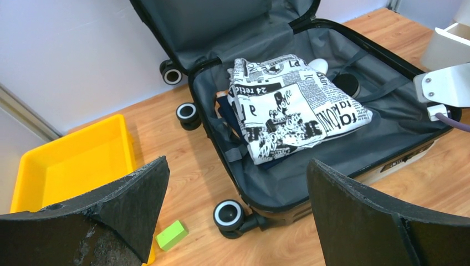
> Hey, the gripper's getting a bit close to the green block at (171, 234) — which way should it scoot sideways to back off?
Right.
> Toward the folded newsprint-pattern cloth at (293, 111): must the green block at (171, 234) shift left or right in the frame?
Right.
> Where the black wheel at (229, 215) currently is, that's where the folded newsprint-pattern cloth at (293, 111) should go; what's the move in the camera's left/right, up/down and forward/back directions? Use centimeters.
Left 12.2 centimetres; down 18.4 centimetres; back 5.5 centimetres.
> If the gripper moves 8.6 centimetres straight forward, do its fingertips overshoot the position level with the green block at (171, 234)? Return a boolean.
True
